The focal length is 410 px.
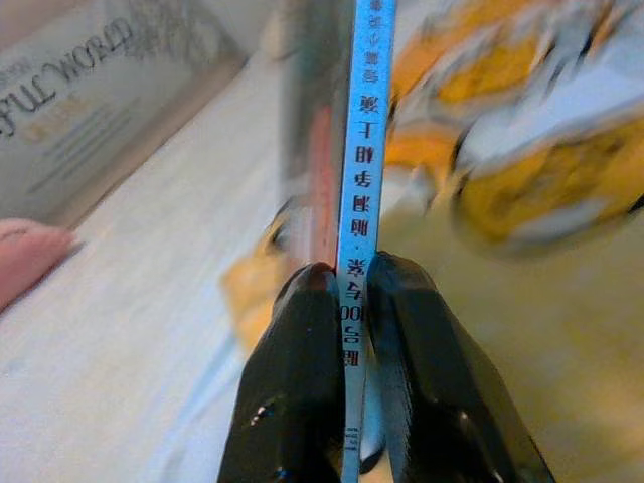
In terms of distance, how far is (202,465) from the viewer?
22.2 centimetres

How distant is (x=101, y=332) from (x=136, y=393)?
0.558 ft

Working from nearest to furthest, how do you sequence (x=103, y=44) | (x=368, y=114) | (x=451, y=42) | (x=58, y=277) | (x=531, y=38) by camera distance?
1. (x=368, y=114)
2. (x=531, y=38)
3. (x=451, y=42)
4. (x=58, y=277)
5. (x=103, y=44)

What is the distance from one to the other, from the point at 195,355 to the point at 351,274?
0.253 meters

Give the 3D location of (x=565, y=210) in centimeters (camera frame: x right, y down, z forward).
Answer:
(12.4, -1.3, 20.8)

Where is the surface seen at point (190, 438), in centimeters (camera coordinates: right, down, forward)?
(-8.0, 12.3, 24.6)

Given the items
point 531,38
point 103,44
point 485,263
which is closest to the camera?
point 485,263

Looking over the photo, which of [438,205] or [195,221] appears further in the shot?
[195,221]

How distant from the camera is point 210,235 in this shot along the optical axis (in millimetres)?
492

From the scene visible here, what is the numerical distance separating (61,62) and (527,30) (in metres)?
1.067

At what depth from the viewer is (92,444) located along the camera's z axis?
0.309m

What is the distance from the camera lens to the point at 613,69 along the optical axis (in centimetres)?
28.3

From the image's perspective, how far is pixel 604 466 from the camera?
119mm

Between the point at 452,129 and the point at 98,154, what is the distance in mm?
971

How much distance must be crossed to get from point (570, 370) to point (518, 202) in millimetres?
112

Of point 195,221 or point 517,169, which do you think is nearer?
point 517,169

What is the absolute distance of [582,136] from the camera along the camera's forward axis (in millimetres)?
247

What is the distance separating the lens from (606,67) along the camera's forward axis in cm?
28.9

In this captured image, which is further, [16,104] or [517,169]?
[16,104]

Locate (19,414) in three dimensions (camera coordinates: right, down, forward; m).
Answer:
(-0.315, 0.185, 0.422)

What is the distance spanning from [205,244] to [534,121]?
0.359m

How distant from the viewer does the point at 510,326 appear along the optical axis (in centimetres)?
17.2

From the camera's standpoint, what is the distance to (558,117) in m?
0.275
